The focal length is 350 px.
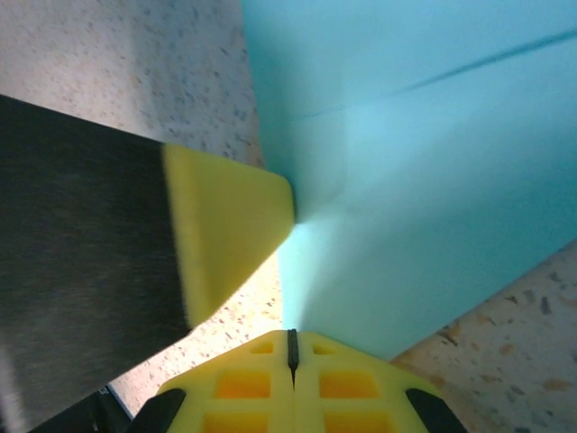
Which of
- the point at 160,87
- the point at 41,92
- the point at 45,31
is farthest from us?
the point at 41,92

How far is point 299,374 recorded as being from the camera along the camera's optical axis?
0.220 feet

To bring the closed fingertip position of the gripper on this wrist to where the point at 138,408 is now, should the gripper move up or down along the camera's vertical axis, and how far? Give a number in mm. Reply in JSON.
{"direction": "down", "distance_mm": 108}

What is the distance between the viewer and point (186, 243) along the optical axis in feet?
0.21

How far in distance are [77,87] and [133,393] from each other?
21.7 centimetres

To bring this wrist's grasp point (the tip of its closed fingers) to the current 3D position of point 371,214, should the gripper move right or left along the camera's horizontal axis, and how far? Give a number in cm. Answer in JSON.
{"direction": "right", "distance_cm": 1.7}

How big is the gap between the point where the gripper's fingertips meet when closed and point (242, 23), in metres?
0.09

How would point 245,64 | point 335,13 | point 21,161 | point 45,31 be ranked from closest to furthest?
point 21,161 < point 335,13 < point 245,64 < point 45,31

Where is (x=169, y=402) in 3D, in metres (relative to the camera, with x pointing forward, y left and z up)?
(0.058, 0.020, -0.030)

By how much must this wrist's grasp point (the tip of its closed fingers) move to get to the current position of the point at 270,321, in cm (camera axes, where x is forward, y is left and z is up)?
(2.1, 0.8, 0.2)

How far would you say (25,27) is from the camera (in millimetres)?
260

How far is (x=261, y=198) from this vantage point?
3.13 inches

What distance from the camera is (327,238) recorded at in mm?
89

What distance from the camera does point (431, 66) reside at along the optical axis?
62 millimetres

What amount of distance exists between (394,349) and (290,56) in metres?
0.07

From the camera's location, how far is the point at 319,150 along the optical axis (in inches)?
3.32

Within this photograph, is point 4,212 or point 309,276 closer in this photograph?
point 4,212

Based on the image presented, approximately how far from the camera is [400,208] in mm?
72

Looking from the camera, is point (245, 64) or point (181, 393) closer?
point (181, 393)

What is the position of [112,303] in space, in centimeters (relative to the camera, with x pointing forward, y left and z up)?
(6.1, 3.1, -1.4)

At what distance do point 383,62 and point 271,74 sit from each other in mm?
33

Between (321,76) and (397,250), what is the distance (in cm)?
4.2

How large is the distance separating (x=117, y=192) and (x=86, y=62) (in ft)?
0.56

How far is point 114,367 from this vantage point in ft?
0.21

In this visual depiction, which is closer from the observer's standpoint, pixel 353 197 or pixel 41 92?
pixel 353 197

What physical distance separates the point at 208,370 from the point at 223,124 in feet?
0.24

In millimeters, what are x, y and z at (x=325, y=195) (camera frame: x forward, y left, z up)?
(86, -9, 6)
